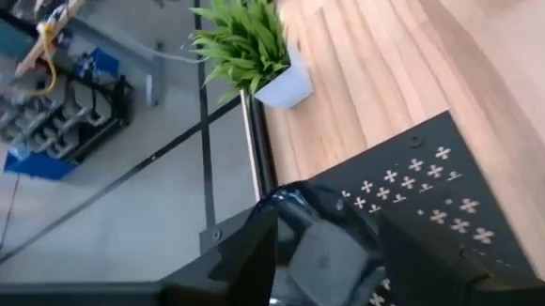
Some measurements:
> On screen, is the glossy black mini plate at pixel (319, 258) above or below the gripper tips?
below
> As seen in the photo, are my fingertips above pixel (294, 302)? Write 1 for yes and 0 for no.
1
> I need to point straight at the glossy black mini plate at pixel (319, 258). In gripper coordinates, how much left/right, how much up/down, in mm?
left by 2, then down by 41
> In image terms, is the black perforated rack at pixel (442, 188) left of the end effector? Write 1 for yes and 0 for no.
0
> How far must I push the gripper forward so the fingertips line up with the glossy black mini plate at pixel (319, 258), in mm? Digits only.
36
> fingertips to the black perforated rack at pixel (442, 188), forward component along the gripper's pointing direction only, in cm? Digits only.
5.1
